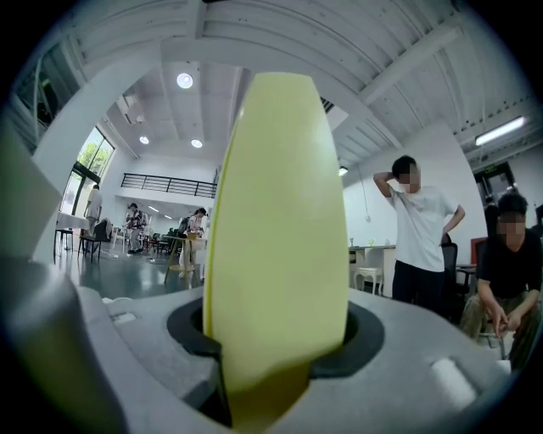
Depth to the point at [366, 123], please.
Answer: Maybe 1466 mm.
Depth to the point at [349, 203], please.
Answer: Maybe 2600 mm.
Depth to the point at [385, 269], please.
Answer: Maybe 1408 mm.
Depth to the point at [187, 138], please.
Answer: Maybe 5616 mm.
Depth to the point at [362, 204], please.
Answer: Maybe 2285 mm.
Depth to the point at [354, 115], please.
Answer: Maybe 1215 mm.
